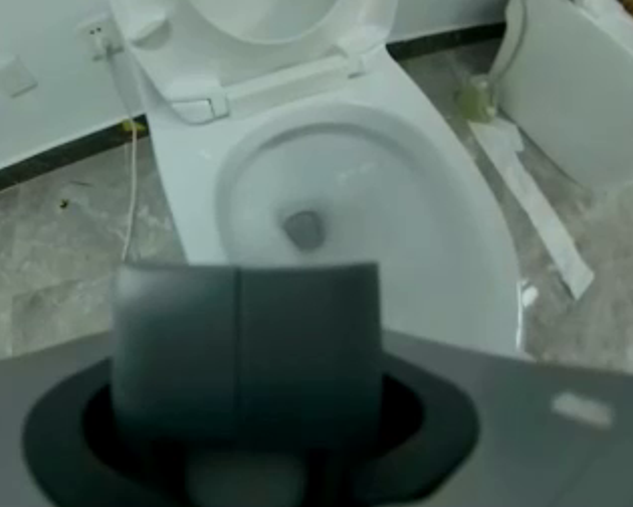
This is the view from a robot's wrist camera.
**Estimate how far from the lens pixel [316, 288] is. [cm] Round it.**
Roughly 7 centimeters.

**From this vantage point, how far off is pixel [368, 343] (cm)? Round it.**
Roughly 8 centimeters.

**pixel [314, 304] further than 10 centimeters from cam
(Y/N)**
N.

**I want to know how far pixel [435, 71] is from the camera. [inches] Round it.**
Roughly 37 inches.

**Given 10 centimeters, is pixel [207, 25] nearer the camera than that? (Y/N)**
N.

